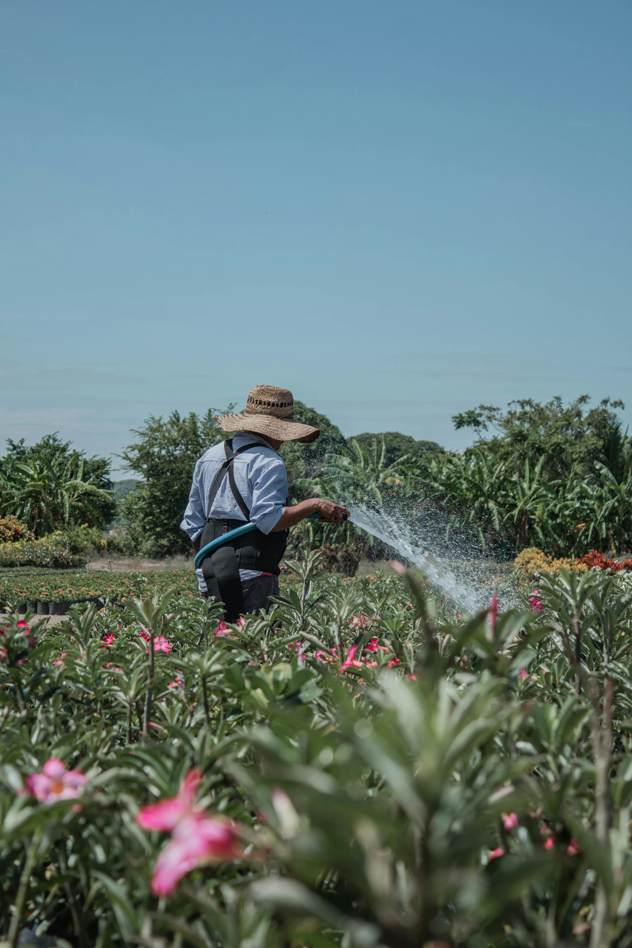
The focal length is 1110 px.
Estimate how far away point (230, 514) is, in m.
4.515
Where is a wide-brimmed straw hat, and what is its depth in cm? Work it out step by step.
Location: (269, 416)
Endpoints: (218, 415), (319, 429)
Size in pixels = √((319 − 218)² + (429 − 415)²) = 102 px
True size ≈ 44.5 cm
Distance from the camera = focal length × true size ÷ size in pixels = 1110 × 44.5 ÷ 102 = 484.3 cm
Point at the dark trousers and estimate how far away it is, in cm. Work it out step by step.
Location: (257, 594)
Endpoints: (205, 598), (278, 586)
Size in pixels = √((278 − 205)² + (598 − 586)²) = 74 px
True size ≈ 30.0 cm
Distance from the camera = focal length × true size ÷ size in pixels = 1110 × 30.0 ÷ 74 = 450.0 cm
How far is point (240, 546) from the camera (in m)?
4.482
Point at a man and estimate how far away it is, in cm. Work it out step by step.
Location: (248, 499)
Endpoints: (229, 620), (269, 385)
Size in pixels = √((269 − 229)² + (620 − 385)²) = 238 px
True size ≈ 97.2 cm
Distance from the camera = focal length × true size ÷ size in pixels = 1110 × 97.2 ÷ 238 = 453.3 cm
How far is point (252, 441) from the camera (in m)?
4.634
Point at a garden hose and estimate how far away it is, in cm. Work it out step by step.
Location: (233, 537)
Endpoints: (195, 556), (345, 516)
Size in pixels = √((345 − 195)² + (556 − 516)²) = 155 px
True size ≈ 62.5 cm
Distance from the camera = focal length × true size ÷ size in pixels = 1110 × 62.5 ÷ 155 = 447.6 cm
